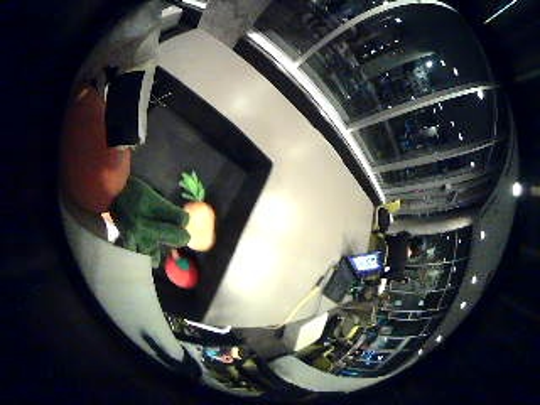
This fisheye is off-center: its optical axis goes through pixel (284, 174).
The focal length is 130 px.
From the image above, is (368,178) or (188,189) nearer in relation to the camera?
(188,189)

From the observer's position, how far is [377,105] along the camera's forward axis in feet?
4.90

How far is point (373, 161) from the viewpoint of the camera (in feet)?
7.77

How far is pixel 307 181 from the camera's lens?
548 mm

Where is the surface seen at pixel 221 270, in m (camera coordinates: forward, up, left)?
(0.171, -0.185, 0.117)

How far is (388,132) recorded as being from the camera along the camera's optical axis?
1776 millimetres

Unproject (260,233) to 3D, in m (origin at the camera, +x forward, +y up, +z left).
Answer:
(0.370, -0.207, 0.083)

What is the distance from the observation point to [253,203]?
237mm

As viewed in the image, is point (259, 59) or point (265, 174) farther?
point (259, 59)

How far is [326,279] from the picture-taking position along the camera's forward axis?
515mm

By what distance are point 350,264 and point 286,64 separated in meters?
1.95

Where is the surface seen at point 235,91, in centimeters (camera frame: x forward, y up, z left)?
(40.1, 28.0, 18.8)

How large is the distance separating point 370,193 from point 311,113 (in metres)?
2.87

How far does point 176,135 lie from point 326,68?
1.88 m

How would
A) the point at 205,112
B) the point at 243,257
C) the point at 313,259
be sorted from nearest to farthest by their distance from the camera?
the point at 205,112, the point at 243,257, the point at 313,259

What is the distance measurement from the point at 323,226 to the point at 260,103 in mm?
612

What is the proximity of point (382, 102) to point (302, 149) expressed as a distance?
1786mm

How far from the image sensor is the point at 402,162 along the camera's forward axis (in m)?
1.96

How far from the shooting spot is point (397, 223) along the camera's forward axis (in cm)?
323.0

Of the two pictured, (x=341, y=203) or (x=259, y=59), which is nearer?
(x=341, y=203)

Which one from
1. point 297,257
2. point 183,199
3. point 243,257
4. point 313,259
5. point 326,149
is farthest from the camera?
point 326,149

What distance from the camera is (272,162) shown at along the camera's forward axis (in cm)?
27.7

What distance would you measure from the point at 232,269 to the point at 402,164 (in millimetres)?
3020
